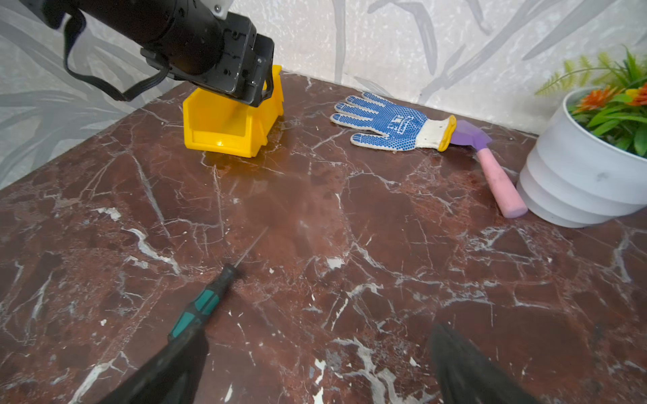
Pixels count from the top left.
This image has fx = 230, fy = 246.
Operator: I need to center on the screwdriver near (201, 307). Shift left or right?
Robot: left
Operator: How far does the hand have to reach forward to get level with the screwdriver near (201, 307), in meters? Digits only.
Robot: 0.100
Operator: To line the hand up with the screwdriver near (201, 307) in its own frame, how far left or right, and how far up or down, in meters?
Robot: left by 0.121 / down by 0.105
